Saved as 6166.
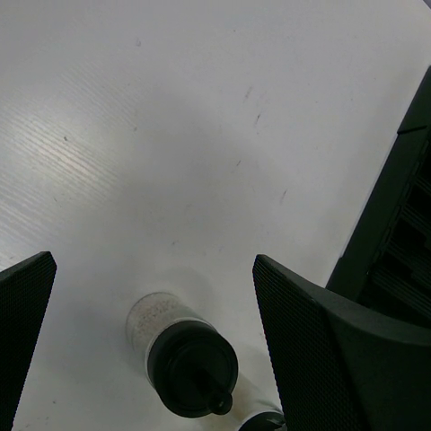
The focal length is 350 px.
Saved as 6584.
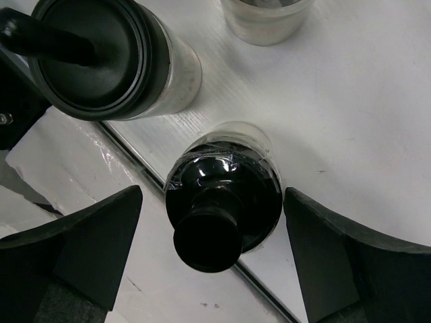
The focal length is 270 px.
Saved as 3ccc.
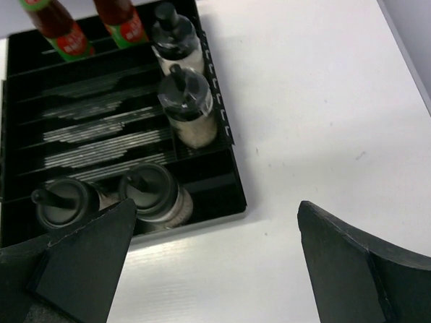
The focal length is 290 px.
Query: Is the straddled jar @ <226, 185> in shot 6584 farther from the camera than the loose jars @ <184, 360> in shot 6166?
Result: no
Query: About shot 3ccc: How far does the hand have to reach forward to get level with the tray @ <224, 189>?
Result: ~16.2 cm
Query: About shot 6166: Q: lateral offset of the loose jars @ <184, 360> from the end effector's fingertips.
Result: 1.9 cm to the right
